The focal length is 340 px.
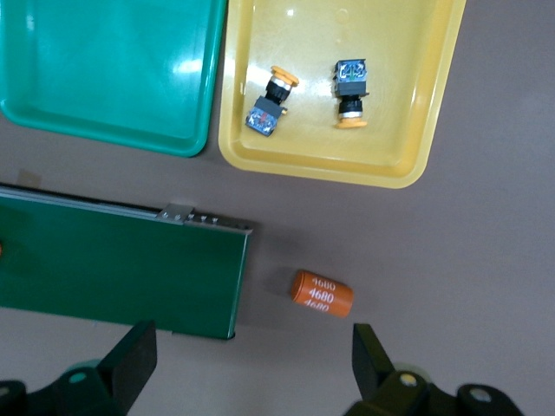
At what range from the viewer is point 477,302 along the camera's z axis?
513 mm

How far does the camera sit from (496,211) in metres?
0.47

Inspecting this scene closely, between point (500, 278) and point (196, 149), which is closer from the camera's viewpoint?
point (196, 149)

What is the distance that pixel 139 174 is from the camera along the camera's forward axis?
45.0 centimetres

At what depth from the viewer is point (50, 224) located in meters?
0.39

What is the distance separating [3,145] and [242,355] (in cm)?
44.9

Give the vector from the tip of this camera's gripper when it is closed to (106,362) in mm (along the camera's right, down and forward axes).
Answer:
(-49, -7, -49)

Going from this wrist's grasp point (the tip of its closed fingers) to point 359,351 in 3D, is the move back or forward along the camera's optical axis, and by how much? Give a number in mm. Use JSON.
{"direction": "back", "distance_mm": 29}

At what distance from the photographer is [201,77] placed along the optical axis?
41.4 cm

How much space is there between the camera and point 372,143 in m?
0.45

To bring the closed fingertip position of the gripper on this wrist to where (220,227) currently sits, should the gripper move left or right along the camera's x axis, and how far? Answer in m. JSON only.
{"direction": "left", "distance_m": 0.060}

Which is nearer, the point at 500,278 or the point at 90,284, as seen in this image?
the point at 90,284

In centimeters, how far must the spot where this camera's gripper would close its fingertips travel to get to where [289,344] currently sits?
39.6

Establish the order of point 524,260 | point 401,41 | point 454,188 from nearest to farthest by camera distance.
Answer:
1. point 401,41
2. point 454,188
3. point 524,260

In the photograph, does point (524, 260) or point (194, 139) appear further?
point (524, 260)

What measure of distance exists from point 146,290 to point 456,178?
43.7 cm

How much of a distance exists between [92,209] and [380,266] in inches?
15.42

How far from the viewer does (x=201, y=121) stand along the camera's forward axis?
41.1 centimetres

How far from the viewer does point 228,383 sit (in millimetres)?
546

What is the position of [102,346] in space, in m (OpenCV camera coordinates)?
(-0.278, 0.215, 0.523)

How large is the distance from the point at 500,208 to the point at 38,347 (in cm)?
72.8

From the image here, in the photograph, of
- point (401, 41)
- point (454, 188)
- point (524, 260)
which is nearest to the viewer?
point (401, 41)

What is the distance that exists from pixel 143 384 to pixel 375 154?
1.280 feet

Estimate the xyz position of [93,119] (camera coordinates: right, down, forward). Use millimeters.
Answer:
(-240, -116, 428)

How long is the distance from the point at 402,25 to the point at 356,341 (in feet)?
1.33

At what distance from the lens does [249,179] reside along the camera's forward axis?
45.6 centimetres

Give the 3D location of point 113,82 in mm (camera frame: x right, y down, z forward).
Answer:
(-209, -159, 418)
